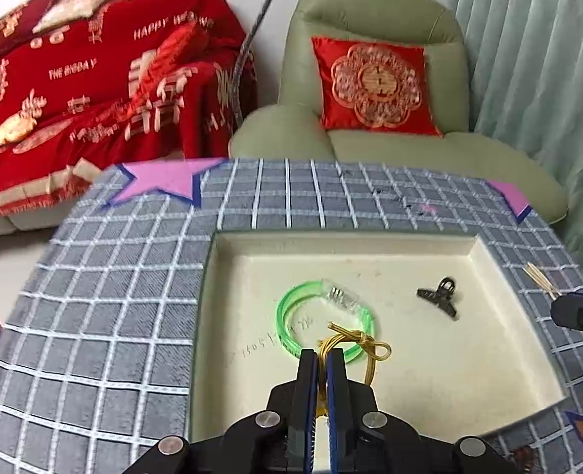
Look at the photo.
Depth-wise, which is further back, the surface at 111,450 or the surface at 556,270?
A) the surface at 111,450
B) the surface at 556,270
B
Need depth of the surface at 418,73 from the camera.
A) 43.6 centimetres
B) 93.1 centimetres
B
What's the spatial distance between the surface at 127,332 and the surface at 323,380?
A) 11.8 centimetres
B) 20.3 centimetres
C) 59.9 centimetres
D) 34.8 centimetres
B
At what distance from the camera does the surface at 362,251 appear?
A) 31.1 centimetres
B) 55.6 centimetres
A
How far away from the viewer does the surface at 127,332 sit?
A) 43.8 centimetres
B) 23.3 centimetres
B
